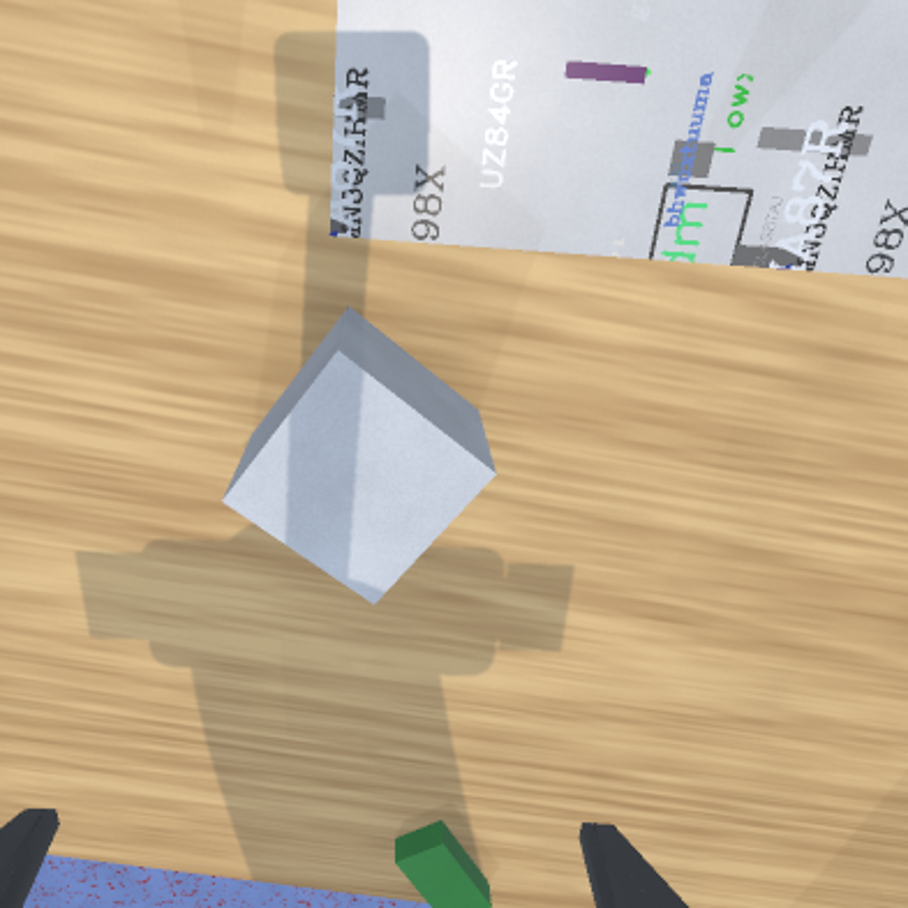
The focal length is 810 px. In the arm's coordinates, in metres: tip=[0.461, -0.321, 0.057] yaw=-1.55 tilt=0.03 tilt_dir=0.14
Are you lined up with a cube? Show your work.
Cube: pixel (361, 460)
Spot straight below the gripper: (348, 554)
Error right in the image ≈ 0.005 m
Error up in the image ≈ 0.048 m
Image right, in the arm's axes = (cos(yaw), sin(yaw)) = (cos(-1.55), sin(-1.55)) = (0.021, -1.000)
Image up, in the arm's axes = (-sin(yaw), cos(yaw)) = (1.000, 0.021)
Move = error right × image right + error up × image up = 0.005 × (0.021, -1.000) + 0.048 × (1.000, 0.021) = (0.048, -0.004) m
Target = tip + move = (0.461, -0.321) + (0.048, -0.004) = (0.509, -0.325) m
Length of the move = √(0.048² + (-0.004)²) = 0.048 m
Lined up (within 0.02 m)? 0.048 ≥ 0.02, so no
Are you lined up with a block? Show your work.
Block: pixel (442, 872)
Spot straight below the gripper: (348, 554)
Error right in the image ≈ 0.034 m
Error up in the image ≈ -0.125 m
Image right, in the arm's axes = (cos(yaw), sin(yaw)) = (cos(-1.55), sin(-1.55)) = (0.021, -1.000)
Image up, in the arm's axes = (-sin(yaw), cos(yaw)) = (1.000, 0.021)
Move = error right × image right + error up × image up = 0.034 × (0.021, -1.000) + (-0.125) × (1.000, 0.021) = (-0.124, -0.037) m
Target = tip + move = (0.461, -0.321) + (-0.124, -0.037) = (0.337, -0.358) m
Length of the move = √((-0.124)² + (-0.037)²) = 0.129 m
Lined up (within 0.02 m)? 0.129 ≥ 0.02, so no
